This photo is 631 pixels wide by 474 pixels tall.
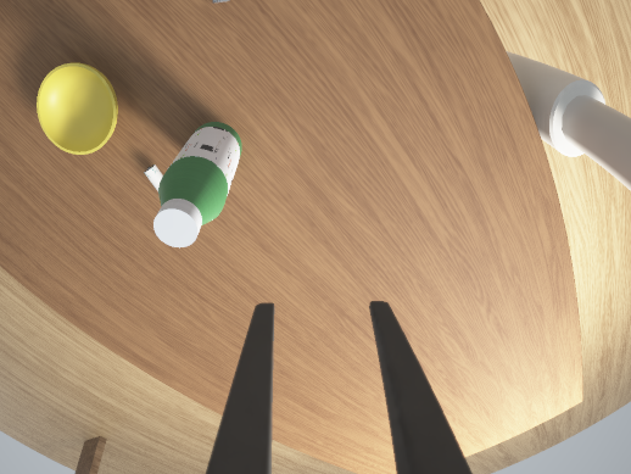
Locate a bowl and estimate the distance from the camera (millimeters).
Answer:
[77, 109], 291 millimeters

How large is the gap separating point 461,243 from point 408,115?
17.8 centimetres

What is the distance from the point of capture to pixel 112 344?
0.507m

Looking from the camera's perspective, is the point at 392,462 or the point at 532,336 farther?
the point at 392,462

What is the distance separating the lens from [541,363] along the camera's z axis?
2.005ft

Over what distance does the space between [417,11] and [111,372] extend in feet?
6.632

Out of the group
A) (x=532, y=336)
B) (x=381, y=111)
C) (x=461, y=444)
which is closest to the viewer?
(x=381, y=111)

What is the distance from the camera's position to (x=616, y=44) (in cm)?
78.0

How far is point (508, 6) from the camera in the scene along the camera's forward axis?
0.757 metres

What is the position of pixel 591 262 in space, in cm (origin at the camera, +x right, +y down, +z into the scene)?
(127.4, 10.5, 132.4)

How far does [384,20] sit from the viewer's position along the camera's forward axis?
0.273 m

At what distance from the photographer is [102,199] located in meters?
0.357

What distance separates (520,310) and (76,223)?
0.646 meters

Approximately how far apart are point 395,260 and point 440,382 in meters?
0.328

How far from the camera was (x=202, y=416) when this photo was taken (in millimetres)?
1893

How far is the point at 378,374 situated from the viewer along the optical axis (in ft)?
1.882

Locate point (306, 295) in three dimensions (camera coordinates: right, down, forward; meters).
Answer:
(-0.011, 0.074, 0.455)

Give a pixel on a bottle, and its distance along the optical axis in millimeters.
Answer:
(196, 183), 233 millimeters
